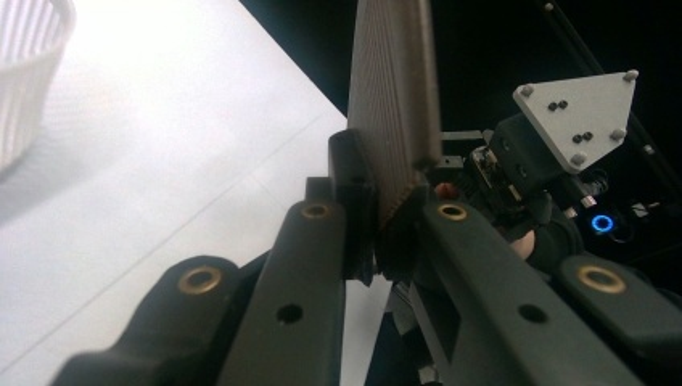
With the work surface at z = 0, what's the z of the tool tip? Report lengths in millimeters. 183mm
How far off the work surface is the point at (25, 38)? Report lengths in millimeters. 50mm
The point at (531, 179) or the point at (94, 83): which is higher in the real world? the point at (531, 179)
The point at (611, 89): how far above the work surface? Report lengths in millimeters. 260mm
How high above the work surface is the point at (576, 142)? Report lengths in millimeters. 232mm
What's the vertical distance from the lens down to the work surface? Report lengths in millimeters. 237mm
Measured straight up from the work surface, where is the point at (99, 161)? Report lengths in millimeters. 0mm
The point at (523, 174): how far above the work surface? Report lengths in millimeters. 199mm
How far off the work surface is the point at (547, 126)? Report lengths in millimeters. 225mm
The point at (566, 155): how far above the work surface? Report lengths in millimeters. 224mm
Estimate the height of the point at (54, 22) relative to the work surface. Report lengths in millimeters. 78mm
